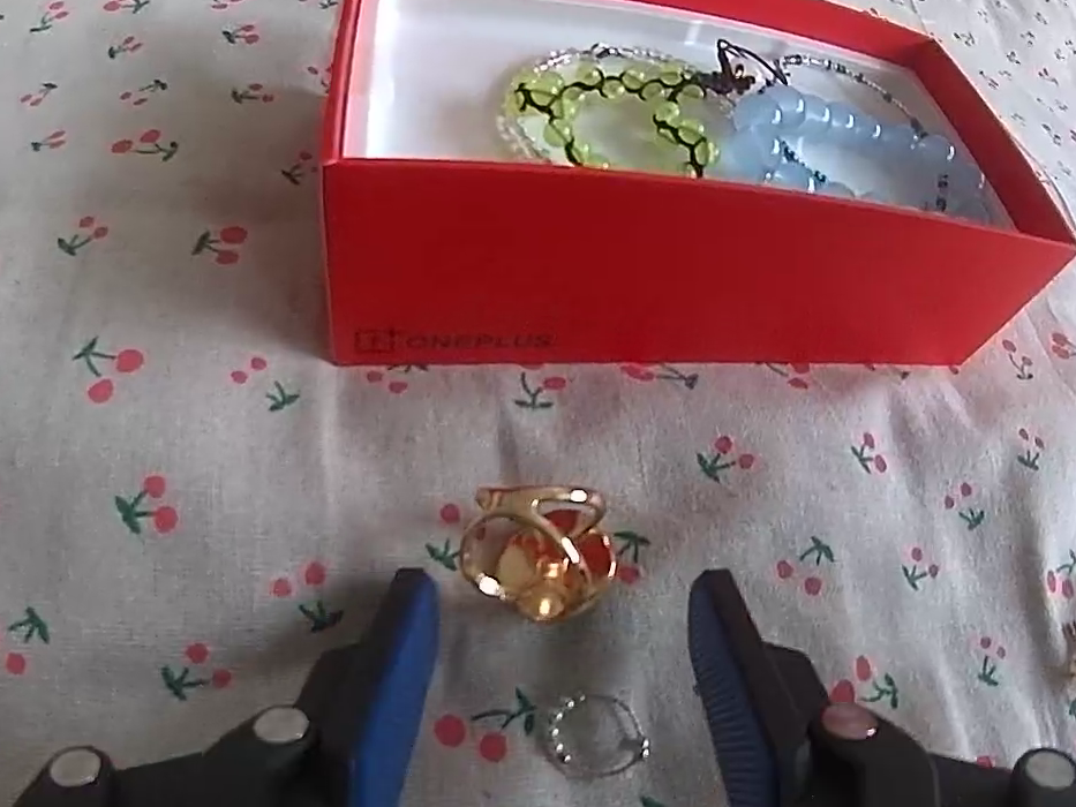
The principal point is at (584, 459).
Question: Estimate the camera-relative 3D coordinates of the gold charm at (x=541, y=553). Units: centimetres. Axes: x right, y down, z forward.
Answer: (-0.3, 2.4, 12.2)

